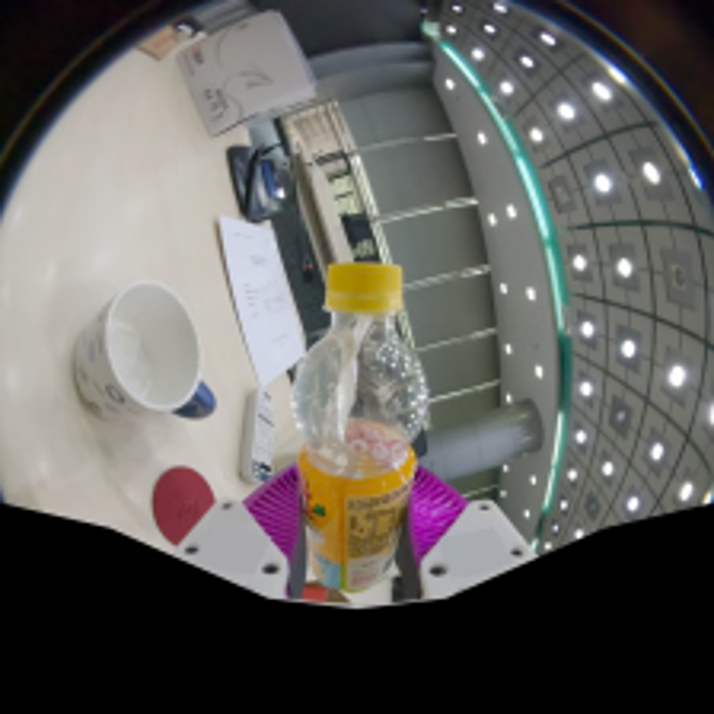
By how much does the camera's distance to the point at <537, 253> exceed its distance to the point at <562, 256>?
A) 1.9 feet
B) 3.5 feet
A) 1.9 feet
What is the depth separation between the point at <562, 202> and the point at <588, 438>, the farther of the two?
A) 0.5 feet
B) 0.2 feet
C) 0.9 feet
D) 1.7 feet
D) 1.7 feet
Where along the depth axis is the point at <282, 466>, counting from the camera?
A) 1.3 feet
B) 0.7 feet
A) 1.3 feet
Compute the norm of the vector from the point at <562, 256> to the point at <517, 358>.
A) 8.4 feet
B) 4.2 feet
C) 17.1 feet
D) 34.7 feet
A) 8.4 feet
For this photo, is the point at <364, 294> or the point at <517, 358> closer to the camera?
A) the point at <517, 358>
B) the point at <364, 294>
B) the point at <364, 294>
